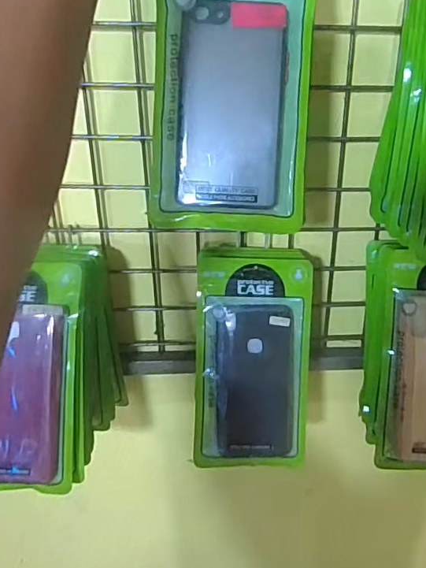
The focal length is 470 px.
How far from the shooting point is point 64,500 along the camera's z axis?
0.73m

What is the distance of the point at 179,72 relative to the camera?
320mm

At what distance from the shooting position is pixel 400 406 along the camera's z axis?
1.493 feet

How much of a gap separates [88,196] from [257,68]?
0.883 feet

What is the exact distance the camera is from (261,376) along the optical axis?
0.49 m

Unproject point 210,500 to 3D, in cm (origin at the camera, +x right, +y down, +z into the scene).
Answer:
(0.1, 30.9, 74.8)

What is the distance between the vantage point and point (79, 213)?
1.724 ft

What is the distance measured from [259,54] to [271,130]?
5.3 cm

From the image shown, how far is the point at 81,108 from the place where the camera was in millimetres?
450

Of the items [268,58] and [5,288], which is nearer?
[5,288]

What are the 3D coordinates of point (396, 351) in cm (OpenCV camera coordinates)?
(17.5, 6.2, 44.7)

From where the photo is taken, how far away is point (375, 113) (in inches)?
17.49

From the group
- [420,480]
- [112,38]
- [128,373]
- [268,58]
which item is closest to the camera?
[268,58]

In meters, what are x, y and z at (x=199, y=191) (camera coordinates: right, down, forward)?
(-0.009, -0.068, 0.334)

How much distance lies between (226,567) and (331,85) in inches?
29.64

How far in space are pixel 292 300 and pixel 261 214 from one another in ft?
0.52

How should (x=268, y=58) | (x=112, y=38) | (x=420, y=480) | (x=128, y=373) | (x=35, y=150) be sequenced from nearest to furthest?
1. (x=35, y=150)
2. (x=268, y=58)
3. (x=112, y=38)
4. (x=128, y=373)
5. (x=420, y=480)

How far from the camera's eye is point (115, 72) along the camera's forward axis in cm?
43.6

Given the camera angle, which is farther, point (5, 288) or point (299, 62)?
point (299, 62)

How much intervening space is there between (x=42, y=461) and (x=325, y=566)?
57.0 cm

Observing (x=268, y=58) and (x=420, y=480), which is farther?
(x=420, y=480)

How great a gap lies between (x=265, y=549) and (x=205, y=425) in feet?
1.37

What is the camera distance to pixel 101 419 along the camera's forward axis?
56.3cm
